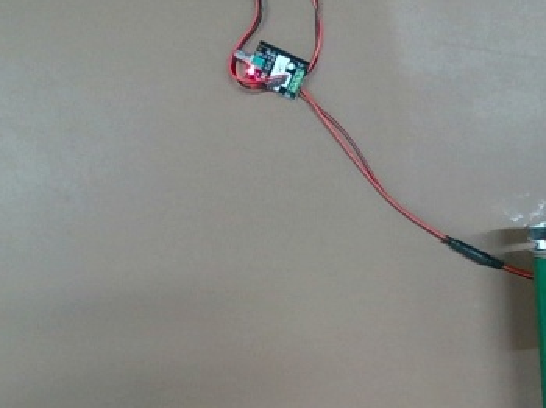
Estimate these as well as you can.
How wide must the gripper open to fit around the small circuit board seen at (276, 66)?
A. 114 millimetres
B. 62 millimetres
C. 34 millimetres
C.
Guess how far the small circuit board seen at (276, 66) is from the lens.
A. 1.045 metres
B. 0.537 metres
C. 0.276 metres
B.
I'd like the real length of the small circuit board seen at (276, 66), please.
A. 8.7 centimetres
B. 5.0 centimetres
B.
